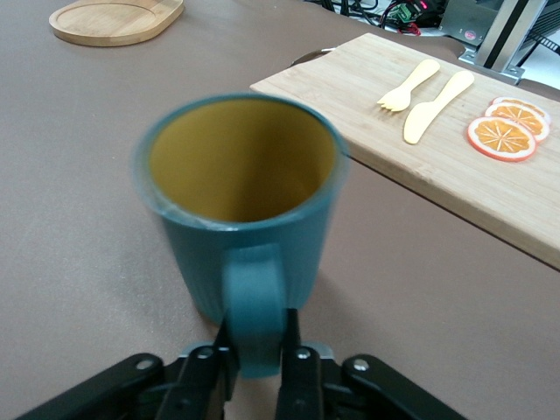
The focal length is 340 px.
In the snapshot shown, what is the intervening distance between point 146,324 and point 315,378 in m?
0.118

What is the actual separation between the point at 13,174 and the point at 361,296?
0.866 ft

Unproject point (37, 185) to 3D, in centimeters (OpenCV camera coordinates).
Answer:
(-17.9, -2.1, 24.5)

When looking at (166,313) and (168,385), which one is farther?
(166,313)

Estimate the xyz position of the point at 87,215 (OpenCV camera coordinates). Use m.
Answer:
(-0.133, 0.001, 0.230)

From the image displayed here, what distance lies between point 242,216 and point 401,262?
4.32 inches

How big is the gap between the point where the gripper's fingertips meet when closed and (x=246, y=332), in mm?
58

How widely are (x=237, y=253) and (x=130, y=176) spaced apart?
0.181m

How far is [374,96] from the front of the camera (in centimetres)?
34.4

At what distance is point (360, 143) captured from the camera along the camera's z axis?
0.944 feet

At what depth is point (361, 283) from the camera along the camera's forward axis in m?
0.212

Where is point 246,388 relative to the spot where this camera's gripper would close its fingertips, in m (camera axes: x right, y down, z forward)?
(-0.008, 0.024, 0.002)

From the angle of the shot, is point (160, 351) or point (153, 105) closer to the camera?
point (160, 351)

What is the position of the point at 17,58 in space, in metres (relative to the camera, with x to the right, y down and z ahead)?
(-0.290, -0.170, 0.368)

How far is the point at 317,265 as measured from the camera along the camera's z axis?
0.560 ft

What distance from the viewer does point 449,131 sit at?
12.27 inches

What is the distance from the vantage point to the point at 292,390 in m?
0.092

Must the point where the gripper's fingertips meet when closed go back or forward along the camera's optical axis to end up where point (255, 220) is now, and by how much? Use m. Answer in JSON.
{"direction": "forward", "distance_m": 0.045}

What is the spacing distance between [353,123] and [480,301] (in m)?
0.177

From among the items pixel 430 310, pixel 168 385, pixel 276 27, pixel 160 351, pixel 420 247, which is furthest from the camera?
pixel 276 27

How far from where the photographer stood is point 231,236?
0.370 feet

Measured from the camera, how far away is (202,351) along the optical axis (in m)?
0.120

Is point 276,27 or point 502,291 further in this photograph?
point 276,27

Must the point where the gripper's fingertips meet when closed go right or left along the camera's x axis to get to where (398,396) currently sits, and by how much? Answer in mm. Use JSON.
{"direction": "right", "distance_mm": 43}

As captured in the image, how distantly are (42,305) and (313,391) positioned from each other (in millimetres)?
169

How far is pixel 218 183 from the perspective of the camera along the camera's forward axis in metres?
0.182

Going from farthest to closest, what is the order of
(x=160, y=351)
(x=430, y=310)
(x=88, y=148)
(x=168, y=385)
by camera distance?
1. (x=88, y=148)
2. (x=430, y=310)
3. (x=160, y=351)
4. (x=168, y=385)
